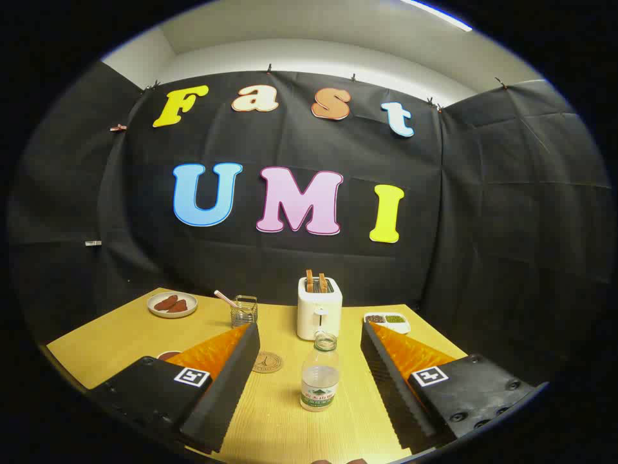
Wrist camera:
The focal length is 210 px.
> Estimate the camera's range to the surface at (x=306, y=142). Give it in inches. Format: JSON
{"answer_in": 33.4}
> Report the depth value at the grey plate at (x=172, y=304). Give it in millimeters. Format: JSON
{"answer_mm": 595}
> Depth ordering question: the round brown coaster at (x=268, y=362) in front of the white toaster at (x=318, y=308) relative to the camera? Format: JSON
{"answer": true}
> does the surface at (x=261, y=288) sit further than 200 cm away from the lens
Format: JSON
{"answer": false}
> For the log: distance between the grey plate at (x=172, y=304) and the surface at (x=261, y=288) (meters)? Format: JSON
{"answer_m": 0.375}
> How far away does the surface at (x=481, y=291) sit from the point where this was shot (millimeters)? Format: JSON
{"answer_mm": 676}
